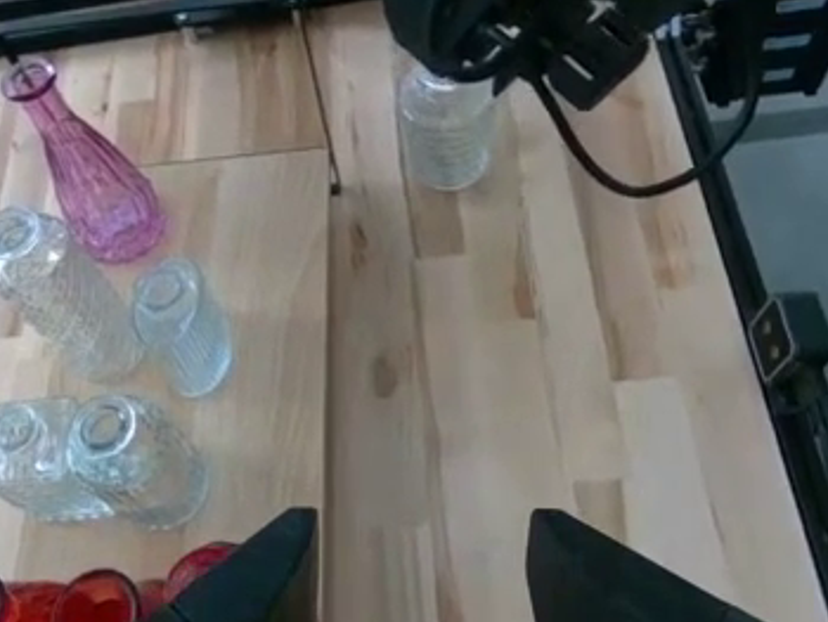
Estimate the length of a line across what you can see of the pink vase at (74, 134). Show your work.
True span ~ 15.0 cm
Opposite edges: (37, 59), (136, 258)
Apparent span = sqrt((136 - 37)**2 + (258 - 59)**2) = 222 px
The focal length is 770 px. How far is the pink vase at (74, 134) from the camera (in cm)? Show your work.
Depth = focal length * true span / apparent span = 770 * 15.0 / 222 = 52.0 cm
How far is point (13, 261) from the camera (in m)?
0.415
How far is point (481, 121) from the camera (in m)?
0.563
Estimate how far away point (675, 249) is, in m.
0.563
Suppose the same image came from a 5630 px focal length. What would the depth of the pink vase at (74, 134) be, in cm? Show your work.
Depth = focal length * true span / apparent span = 5630 * 15.0 / 222 = 380.4 cm
